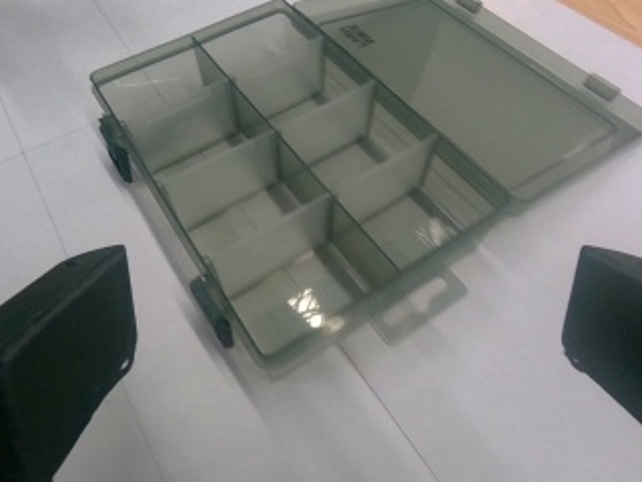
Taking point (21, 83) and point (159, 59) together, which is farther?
point (21, 83)

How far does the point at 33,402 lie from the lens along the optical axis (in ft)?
0.19

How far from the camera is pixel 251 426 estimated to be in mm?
186

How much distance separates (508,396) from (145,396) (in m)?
0.16

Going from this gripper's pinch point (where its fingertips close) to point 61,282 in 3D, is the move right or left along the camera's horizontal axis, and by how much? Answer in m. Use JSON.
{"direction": "left", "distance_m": 0.049}

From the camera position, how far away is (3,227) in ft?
0.78

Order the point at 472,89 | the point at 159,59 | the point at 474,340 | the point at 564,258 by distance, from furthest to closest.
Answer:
1. the point at 472,89
2. the point at 159,59
3. the point at 564,258
4. the point at 474,340

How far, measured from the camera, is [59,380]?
65mm

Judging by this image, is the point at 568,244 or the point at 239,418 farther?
the point at 568,244

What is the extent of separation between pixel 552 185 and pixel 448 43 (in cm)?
13.6

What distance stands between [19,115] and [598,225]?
36.1cm

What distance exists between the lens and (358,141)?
0.27 meters

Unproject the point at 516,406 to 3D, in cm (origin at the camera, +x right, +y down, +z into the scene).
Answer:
(8.5, 7.2, 19.1)

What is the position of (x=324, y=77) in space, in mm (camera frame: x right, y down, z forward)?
(2, -105, 280)

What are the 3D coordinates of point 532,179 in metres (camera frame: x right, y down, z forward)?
(0.120, -0.035, 0.251)

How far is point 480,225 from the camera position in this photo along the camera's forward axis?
0.19m

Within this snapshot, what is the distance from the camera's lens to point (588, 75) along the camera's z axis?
0.29 metres

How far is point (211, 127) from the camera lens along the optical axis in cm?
25.6

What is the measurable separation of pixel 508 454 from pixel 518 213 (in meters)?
0.12

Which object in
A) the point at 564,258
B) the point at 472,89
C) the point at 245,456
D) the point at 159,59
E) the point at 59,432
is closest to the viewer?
the point at 59,432

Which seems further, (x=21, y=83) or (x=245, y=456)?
(x=21, y=83)

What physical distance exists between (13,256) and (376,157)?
0.21m

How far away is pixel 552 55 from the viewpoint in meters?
0.31

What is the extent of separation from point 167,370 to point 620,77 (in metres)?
0.34

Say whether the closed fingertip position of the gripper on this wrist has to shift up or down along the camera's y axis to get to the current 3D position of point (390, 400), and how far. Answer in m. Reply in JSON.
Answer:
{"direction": "down", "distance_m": 0.063}

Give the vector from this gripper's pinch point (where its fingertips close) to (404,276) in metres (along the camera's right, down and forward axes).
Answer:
(0.029, 0.008, 0.065)

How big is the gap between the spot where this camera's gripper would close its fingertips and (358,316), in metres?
0.07
